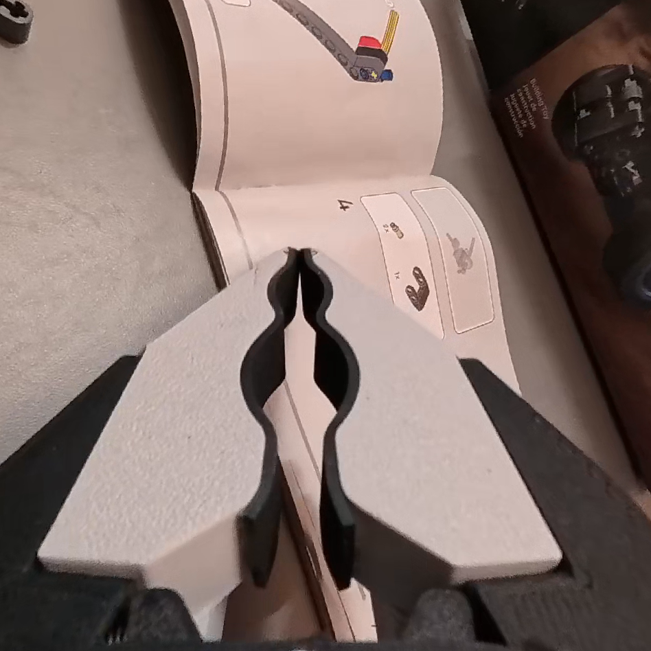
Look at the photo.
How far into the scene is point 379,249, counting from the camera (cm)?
17.8 centimeters
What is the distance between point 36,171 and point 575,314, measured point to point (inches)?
8.8 inches
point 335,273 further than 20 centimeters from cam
nope
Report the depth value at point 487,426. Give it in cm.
8.4 centimeters
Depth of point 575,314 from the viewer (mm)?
254 millimeters
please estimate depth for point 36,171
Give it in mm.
130 millimeters
